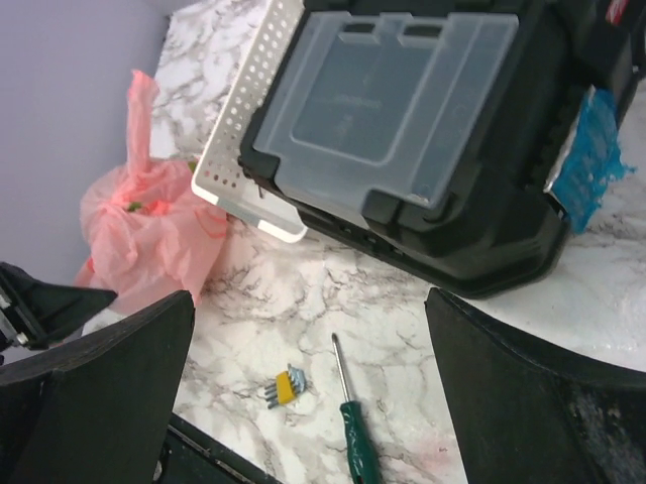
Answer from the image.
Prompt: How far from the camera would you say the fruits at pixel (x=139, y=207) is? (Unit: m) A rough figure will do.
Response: 0.52 m

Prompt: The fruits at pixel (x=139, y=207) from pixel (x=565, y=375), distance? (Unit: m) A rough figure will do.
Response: 0.54 m

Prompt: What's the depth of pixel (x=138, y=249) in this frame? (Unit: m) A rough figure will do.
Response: 0.50 m

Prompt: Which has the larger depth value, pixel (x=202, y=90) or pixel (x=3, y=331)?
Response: pixel (x=202, y=90)

